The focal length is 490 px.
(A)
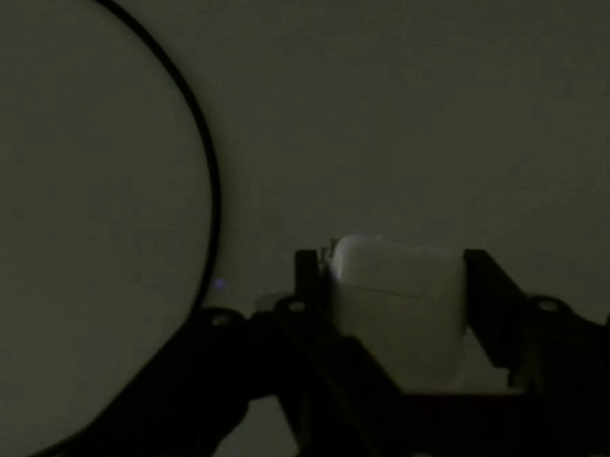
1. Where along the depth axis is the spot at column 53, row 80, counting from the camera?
19.3 centimeters
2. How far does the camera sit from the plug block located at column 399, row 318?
14.8 centimeters
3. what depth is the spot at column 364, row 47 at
20.4 centimeters
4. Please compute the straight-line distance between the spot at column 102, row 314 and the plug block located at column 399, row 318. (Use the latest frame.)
11.1 centimeters
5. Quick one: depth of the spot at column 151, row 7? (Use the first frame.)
19.9 centimeters
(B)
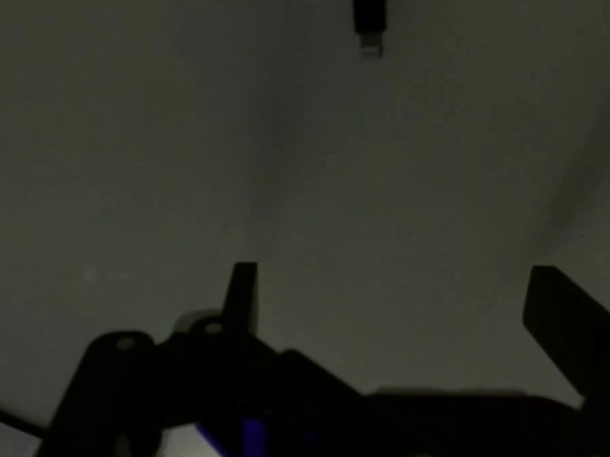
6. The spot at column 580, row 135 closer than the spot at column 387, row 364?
yes
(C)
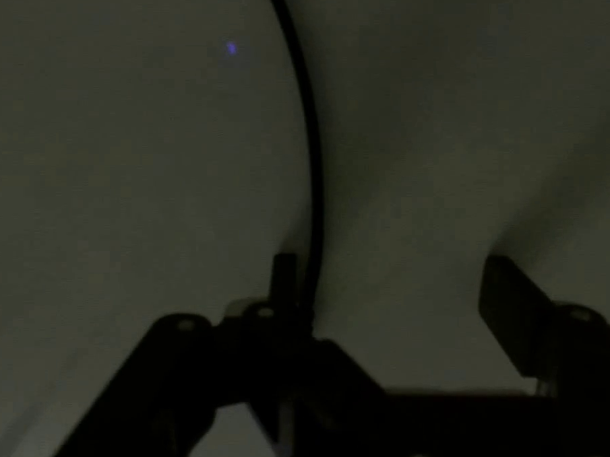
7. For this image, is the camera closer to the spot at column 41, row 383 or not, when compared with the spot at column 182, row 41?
no
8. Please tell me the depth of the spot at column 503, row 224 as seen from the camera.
16.5 centimeters
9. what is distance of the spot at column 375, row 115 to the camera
15.3 centimeters
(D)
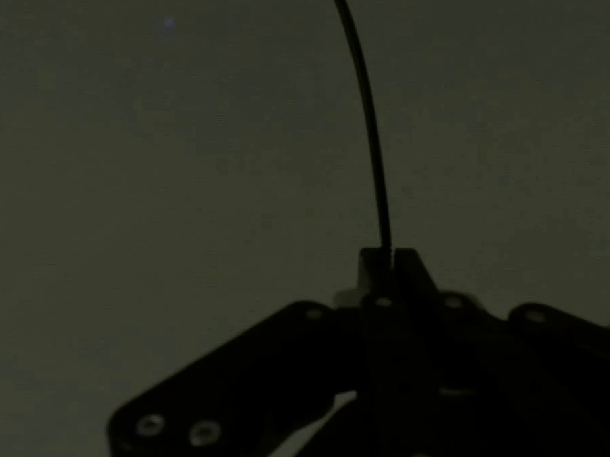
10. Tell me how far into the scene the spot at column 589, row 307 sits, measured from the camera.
27.5 centimeters
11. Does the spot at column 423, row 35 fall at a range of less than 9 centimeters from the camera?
no
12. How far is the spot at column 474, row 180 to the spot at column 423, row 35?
7.2 centimeters
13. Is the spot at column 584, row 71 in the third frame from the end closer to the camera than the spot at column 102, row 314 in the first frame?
yes
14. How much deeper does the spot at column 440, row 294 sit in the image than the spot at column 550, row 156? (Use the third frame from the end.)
2.8 centimeters
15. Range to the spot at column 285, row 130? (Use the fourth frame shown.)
21.4 centimeters
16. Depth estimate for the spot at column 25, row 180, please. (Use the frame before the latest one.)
15.6 centimeters
